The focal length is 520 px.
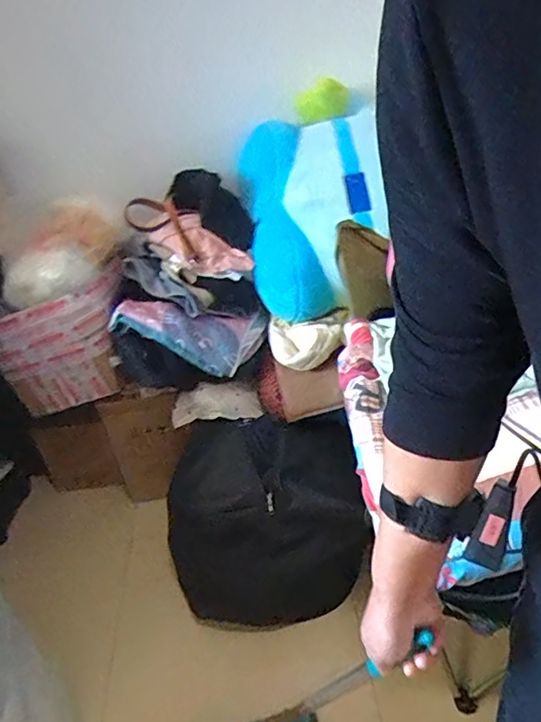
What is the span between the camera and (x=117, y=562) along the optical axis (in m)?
1.403

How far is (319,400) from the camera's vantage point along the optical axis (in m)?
1.287

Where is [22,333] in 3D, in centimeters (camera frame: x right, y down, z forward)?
(-59.1, -6.6, 123.5)

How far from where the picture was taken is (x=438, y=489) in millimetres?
400

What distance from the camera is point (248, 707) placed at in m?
1.121

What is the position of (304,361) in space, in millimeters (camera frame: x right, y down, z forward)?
(81, 1, 1234)

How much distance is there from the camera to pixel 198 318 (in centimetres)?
125.7

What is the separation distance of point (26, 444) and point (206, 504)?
699mm

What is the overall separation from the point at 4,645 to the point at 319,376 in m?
0.837

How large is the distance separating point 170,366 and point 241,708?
0.797 m

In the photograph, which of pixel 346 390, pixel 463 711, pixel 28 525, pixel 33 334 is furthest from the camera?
pixel 28 525

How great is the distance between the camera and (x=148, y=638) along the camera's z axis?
1.234 metres

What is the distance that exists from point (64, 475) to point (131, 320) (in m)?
0.623

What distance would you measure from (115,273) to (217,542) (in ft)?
2.236

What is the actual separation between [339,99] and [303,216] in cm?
30.3

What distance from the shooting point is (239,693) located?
1.141 metres

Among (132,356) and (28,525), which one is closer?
(132,356)

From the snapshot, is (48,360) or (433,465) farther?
(48,360)

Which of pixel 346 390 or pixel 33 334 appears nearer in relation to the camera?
pixel 346 390

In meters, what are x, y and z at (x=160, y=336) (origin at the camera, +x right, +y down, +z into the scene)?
(-0.259, -0.057, 1.218)

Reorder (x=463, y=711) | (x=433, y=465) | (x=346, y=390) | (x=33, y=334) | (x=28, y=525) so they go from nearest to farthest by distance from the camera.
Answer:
1. (x=433, y=465)
2. (x=346, y=390)
3. (x=463, y=711)
4. (x=33, y=334)
5. (x=28, y=525)

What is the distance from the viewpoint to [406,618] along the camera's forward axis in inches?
17.64

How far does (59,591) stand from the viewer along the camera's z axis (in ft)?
4.366
